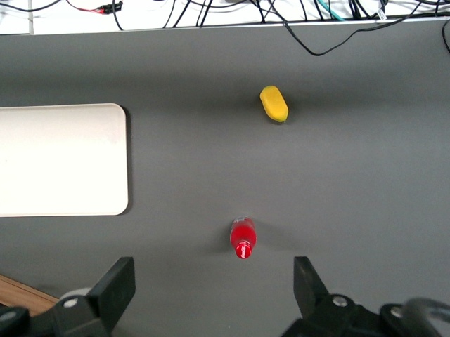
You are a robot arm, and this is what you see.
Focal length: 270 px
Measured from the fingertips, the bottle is 35.1 cm away.
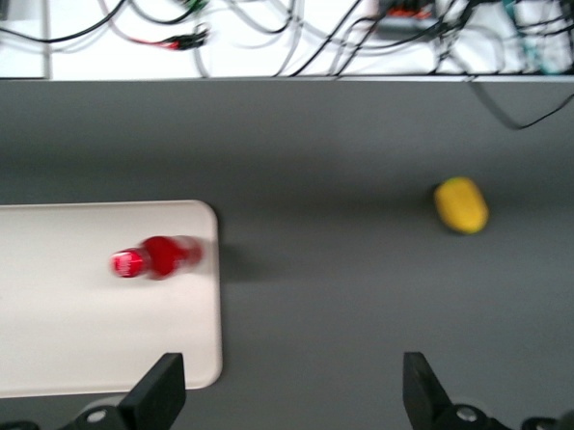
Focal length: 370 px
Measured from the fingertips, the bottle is 29.0 cm away.
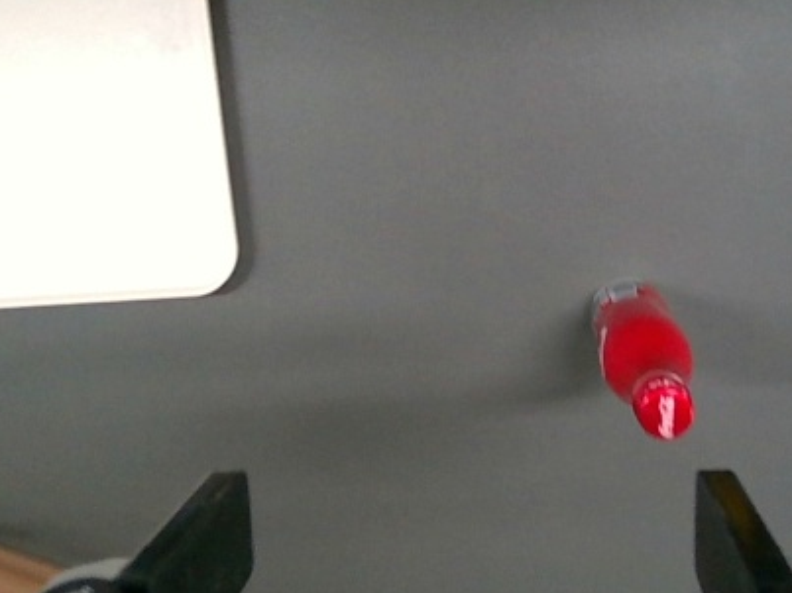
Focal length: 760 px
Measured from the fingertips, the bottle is 26.6 cm away.
